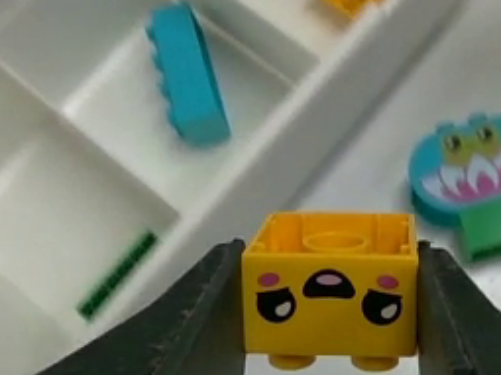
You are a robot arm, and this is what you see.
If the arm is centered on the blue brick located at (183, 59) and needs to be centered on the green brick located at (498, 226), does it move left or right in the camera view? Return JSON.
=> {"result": "right"}
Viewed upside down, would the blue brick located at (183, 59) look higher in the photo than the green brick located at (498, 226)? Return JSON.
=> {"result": "no"}
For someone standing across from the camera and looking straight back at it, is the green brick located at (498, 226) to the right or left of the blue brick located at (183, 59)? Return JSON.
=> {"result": "left"}
